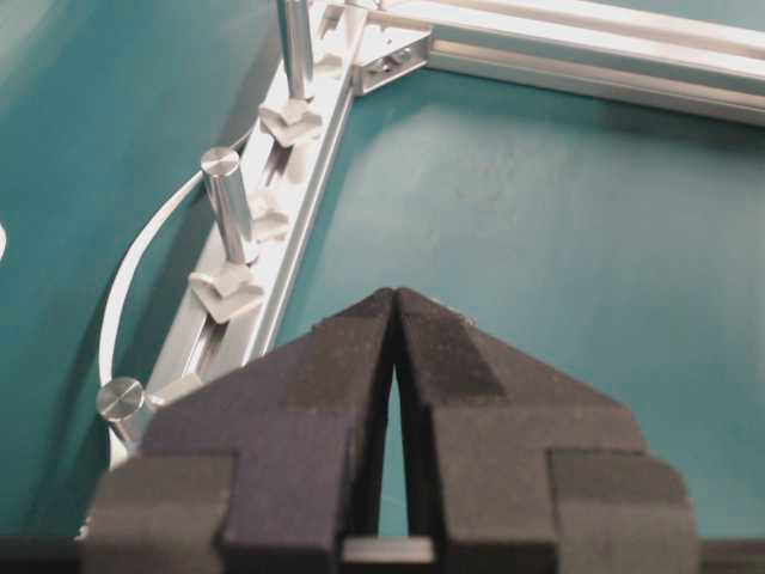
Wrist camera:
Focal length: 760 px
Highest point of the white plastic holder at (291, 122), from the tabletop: 3.8 cm
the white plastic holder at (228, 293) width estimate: 2.0 cm
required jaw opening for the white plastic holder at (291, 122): 1.9 cm
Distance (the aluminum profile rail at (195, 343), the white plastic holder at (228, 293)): 2.0 cm
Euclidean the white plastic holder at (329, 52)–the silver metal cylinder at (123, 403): 19.2 cm
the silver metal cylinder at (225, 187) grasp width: 1.1 cm
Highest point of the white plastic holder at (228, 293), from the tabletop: 3.6 cm
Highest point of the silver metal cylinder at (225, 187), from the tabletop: 8.1 cm
